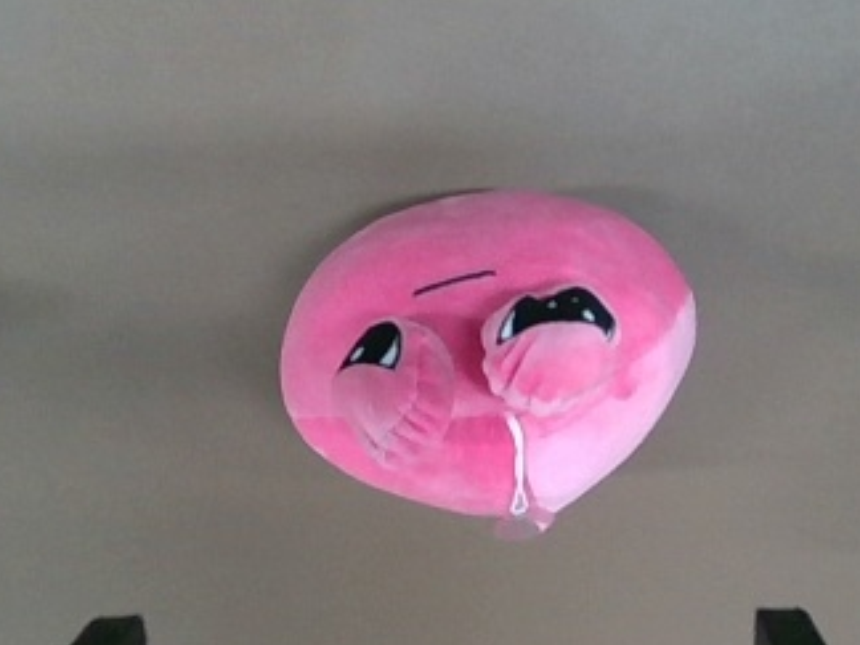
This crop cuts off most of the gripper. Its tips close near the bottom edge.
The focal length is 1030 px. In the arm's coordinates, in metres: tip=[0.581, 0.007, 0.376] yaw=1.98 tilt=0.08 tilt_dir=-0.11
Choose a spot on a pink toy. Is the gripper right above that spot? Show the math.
Pink toy: pixel (489, 346)
Where the gripper would land: (508, 311)
Error right in the image ≈ -0.007 m
Error up in the image ≈ -0.011 m
Image right, in the arm's axes = (cos(yaw), sin(yaw)) = (cos(1.98), sin(1.98)) = (-0.398, 0.917)
Image up, in the arm's axes = (-sin(yaw), cos(yaw)) = (-0.917, -0.398)
Move = error right · image right + error up · image up = -0.007 · (-0.398, 0.917) + (-0.011) · (-0.917, -0.398) = (0.013, -0.002) m
Target = tip + move = (0.581, 0.007) + (0.013, -0.002) = (0.594, 0.005) m
Distance to move = √(0.013² + (-0.002)²) = 0.013 m
Lined up (within 0.02 m)? 0.013 < 0.02, so yes
